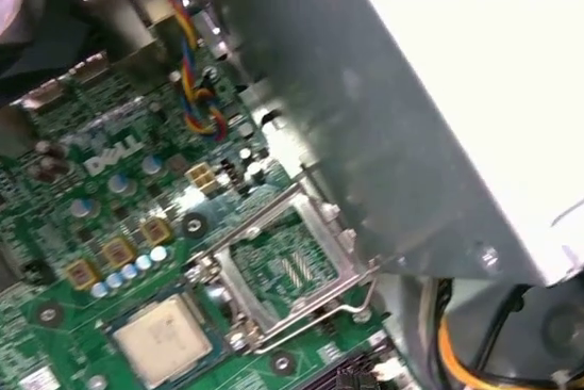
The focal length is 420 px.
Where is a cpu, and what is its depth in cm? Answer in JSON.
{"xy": [163, 341], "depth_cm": 18.5}
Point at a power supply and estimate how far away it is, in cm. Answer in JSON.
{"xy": [511, 122], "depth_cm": 5.9}
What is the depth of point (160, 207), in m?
0.191
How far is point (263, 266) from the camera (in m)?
0.196
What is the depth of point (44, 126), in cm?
18.8
